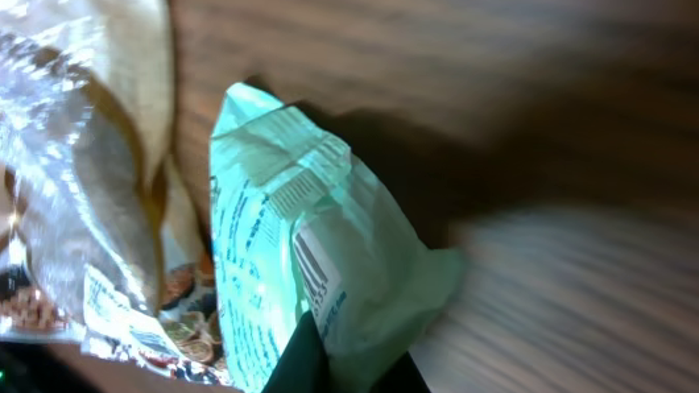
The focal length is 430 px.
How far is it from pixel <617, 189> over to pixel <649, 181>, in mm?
5 mm
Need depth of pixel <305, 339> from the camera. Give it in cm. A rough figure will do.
8 cm
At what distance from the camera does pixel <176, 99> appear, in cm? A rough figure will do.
13 cm
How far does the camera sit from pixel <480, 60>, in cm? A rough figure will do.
8 cm
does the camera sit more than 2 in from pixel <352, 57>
Yes
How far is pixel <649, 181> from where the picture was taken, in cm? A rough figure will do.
8 cm
